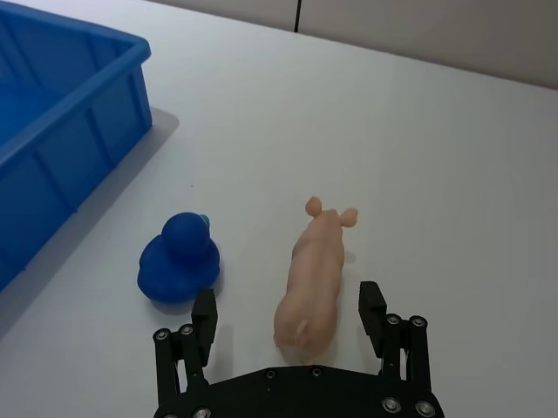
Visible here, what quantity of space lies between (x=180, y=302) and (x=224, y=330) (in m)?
0.030

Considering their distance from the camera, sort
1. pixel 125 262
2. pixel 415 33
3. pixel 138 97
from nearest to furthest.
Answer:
pixel 125 262 < pixel 138 97 < pixel 415 33

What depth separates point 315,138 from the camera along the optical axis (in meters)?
0.313

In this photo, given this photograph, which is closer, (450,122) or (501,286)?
(501,286)

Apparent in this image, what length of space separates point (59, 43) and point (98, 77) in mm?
87

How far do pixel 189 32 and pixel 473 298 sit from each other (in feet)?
1.337

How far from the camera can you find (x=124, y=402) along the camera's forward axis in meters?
0.168

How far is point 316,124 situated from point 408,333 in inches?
8.86

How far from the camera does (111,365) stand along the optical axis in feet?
0.583

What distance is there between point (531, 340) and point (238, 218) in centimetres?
20.0

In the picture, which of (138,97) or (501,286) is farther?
(138,97)

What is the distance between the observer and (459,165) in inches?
12.09

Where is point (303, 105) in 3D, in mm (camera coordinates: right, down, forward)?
(26, -104, 343)

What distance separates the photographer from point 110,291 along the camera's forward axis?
0.202 m

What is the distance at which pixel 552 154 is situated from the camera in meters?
0.329

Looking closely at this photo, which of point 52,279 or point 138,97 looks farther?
point 138,97

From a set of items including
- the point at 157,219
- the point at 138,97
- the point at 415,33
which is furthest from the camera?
the point at 415,33

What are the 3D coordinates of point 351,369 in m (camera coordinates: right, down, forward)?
(0.041, 0.088, 0.188)

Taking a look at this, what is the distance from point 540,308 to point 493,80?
12.00 inches

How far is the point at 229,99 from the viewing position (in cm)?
33.7

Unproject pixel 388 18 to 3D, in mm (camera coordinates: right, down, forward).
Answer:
(133, -230, 410)

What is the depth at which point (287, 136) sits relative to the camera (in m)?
0.311

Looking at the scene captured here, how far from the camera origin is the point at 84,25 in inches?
10.15
